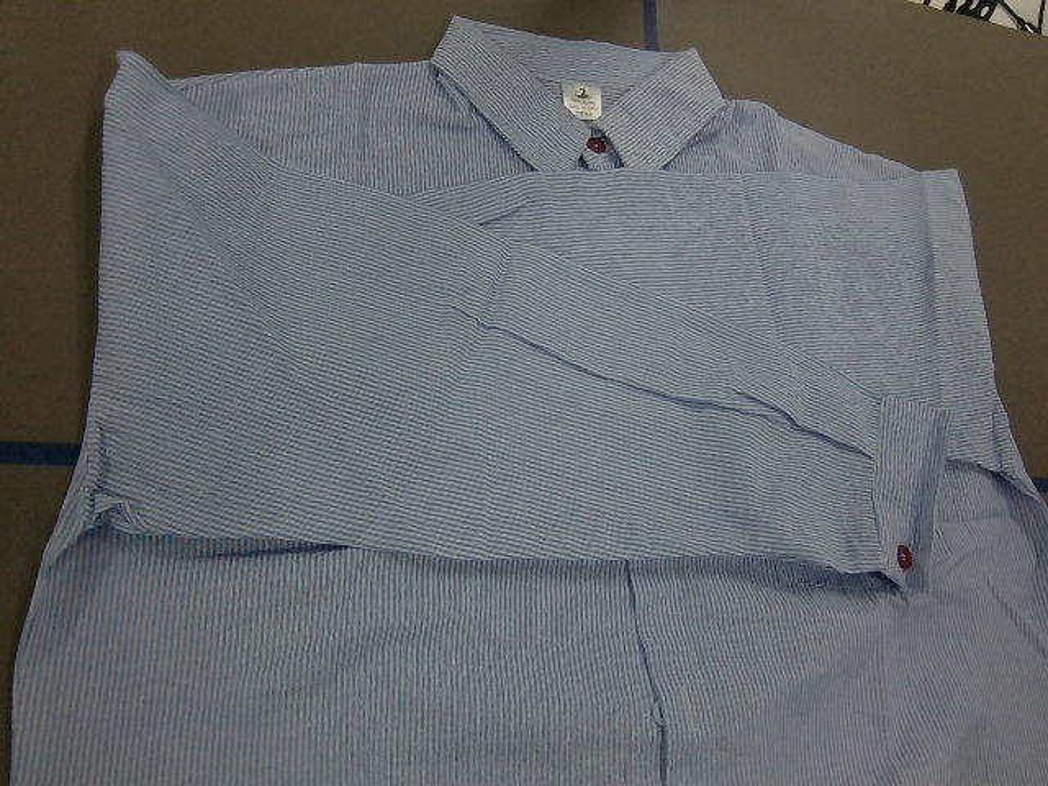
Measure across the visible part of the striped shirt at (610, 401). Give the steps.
Physical size ≈ 51.7 cm
Endpoints: (90, 401), (999, 401)
Size in the image = 999 − 90 = 909 px
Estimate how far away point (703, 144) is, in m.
0.501
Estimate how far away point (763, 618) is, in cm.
39.4
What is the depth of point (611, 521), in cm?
38.4
